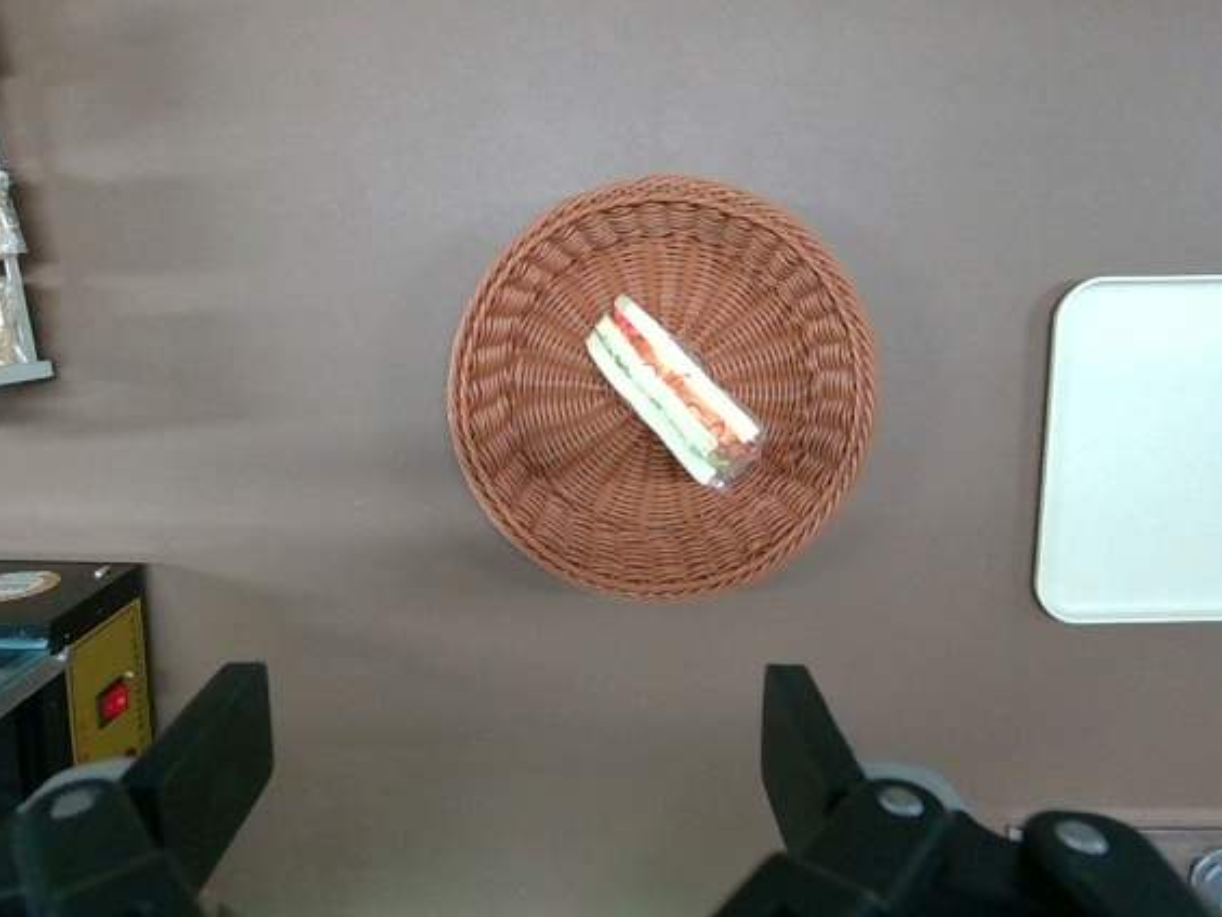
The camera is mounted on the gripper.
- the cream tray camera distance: 0.629 m
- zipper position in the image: zipper not found
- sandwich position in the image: <671, 392>
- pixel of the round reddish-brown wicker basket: <537, 444>
